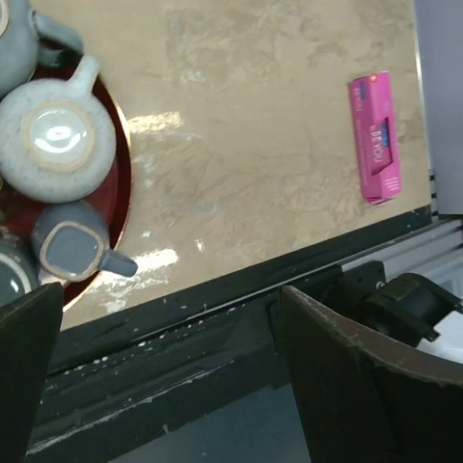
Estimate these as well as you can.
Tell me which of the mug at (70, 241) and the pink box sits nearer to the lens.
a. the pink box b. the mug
b
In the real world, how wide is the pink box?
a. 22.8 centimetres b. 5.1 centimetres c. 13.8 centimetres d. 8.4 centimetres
b
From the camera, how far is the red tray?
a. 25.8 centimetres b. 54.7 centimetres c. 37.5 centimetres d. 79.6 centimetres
c
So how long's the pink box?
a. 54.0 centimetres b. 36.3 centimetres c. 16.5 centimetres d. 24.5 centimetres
c
